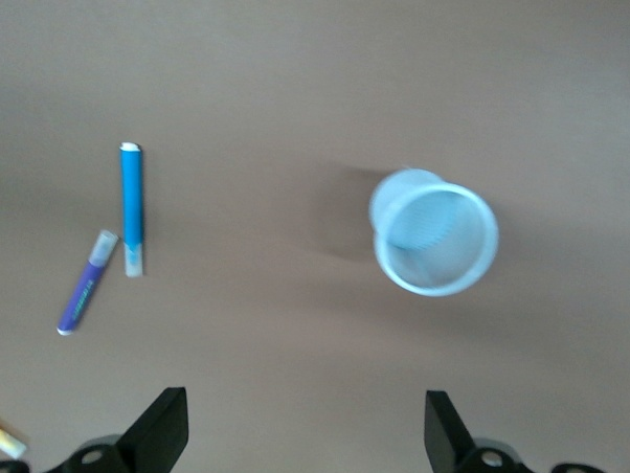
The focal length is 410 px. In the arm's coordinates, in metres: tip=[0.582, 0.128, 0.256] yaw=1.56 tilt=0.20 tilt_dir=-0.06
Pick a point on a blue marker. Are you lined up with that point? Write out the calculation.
Blue marker: at (131, 154)
Spot straight below the gripper: (326, 233)
Error right in the image ≈ -0.177 m
Error up in the image ≈ 0.080 m
Image right, in the arm's axes = (cos(yaw), sin(yaw)) = (cos(1.56), sin(1.56)) = (0.011, 1.000)
Image up, in the arm's axes = (-sin(yaw), cos(yaw)) = (-1.000, 0.011)
Move = error right * image right + error up * image up = -0.177 * (0.011, 1.000) + 0.080 * (-1.000, 0.011) = (-0.082, -0.176) m
Target = tip + move = (0.582, 0.128) + (-0.082, -0.176) = (0.500, -0.048) m
Length of the move = sqrt((-0.082)^2 + (-0.176)^2) = 0.194 m
Lined up (within 0.02 m)? 0.194 >= 0.02, so no
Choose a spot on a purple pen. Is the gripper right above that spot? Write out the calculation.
Purple pen: at (106, 243)
Spot straight below the gripper: (326, 233)
Error right in the image ≈ -0.220 m
Error up in the image ≈ -0.005 m
Image right, in the arm's axes = (cos(yaw), sin(yaw)) = (cos(1.56), sin(1.56)) = (0.011, 1.000)
Image up, in the arm's axes = (-sin(yaw), cos(yaw)) = (-1.000, 0.011)
Move = error right * image right + error up * image up = -0.220 * (0.011, 1.000) + (-0.005) * (-1.000, 0.011) = (0.003, -0.220) m
Target = tip + move = (0.582, 0.128) + (0.003, -0.220) = (0.585, -0.092) m
Length of the move = sqrt(0.003^2 + (-0.220)^2) = 0.220 m
Lined up (within 0.02 m)? 0.220 >= 0.02, so no
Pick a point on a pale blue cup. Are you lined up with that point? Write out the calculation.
Pale blue cup: at (435, 229)
Spot straight below the gripper: (326, 233)
Error right in the image ≈ 0.108 m
Error up in the image ≈ 0.003 m
Image right, in the arm's axes = (cos(yaw), sin(yaw)) = (cos(1.56), sin(1.56)) = (0.011, 1.000)
Image up, in the arm's axes = (-sin(yaw), cos(yaw)) = (-1.000, 0.011)
Move = error right * image right + error up * image up = 0.108 * (0.011, 1.000) + 0.003 * (-1.000, 0.011) = (-0.002, 0.108) m
Target = tip + move = (0.582, 0.128) + (-0.002, 0.108) = (0.580, 0.236) m
Length of the move = sqrt((-0.002)^2 + 0.108^2) = 0.108 m
Lined up (within 0.02 m)? 0.108 >= 0.02, so no
